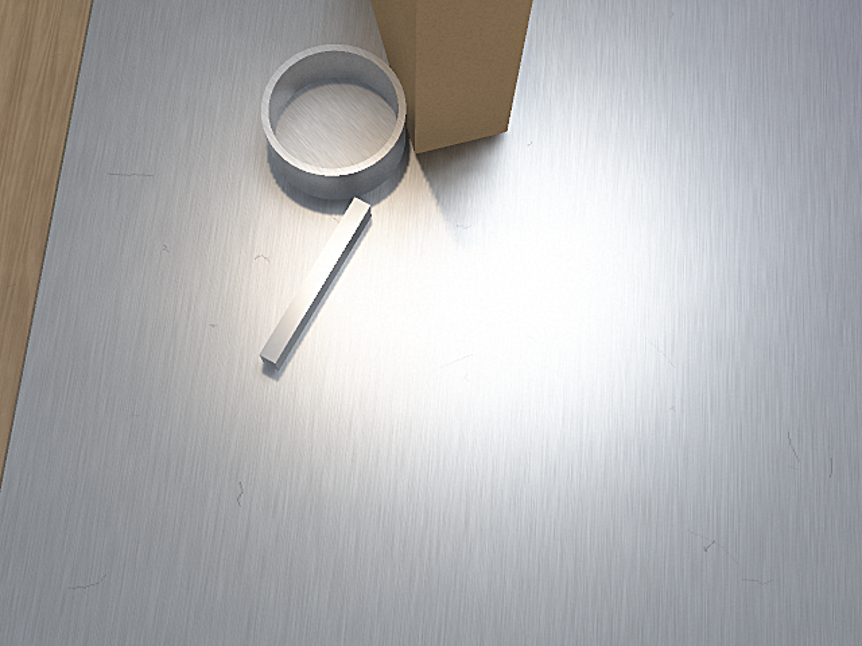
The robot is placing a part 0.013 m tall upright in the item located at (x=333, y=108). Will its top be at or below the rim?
Yes

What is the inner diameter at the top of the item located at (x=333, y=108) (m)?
0.059

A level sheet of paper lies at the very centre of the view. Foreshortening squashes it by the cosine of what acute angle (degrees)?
16

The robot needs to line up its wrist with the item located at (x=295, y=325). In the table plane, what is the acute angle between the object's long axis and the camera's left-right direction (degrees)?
61

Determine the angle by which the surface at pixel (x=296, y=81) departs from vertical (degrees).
1

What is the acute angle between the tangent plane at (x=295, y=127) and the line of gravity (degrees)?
90

